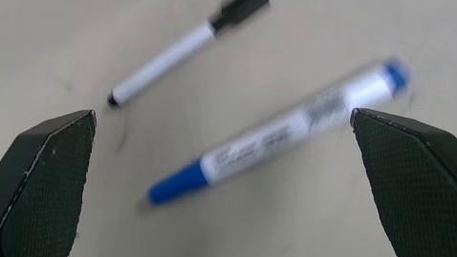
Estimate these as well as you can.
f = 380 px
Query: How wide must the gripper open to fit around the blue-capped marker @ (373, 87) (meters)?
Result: about 0.014 meters
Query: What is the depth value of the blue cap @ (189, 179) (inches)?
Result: about 7.0 inches
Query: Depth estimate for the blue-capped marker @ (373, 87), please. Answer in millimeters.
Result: about 162 millimeters
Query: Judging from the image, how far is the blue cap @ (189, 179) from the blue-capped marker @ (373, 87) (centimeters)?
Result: about 9.2 centimeters
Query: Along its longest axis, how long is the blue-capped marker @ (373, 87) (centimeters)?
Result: about 13.0 centimeters
